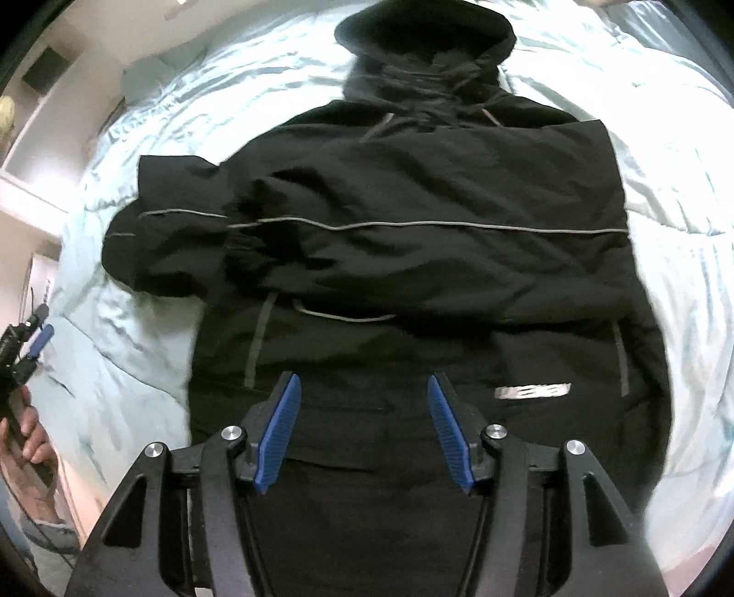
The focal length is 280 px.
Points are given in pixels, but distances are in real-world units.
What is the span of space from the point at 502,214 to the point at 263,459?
26.2 cm

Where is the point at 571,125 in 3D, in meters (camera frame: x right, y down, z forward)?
(0.237, -0.209, 0.211)

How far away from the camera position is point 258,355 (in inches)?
10.12

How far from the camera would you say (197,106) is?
1.285 ft

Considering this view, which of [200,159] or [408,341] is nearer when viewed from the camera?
[408,341]

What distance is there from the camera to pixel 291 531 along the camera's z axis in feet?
0.673

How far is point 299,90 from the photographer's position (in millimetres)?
344

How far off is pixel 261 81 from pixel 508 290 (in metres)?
0.516

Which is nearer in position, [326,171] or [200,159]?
[326,171]

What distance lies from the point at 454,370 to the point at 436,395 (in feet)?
0.423

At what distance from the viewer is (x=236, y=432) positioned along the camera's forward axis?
0.246ft

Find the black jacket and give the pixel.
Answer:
[413, 256]

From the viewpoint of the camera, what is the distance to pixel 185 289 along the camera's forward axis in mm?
264

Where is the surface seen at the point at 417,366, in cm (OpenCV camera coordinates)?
(4.3, 5.0, 23.1)

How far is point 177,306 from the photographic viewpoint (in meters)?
0.300

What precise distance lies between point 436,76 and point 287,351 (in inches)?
14.50

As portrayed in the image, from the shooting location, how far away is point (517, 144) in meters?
0.230

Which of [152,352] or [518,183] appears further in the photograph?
[152,352]
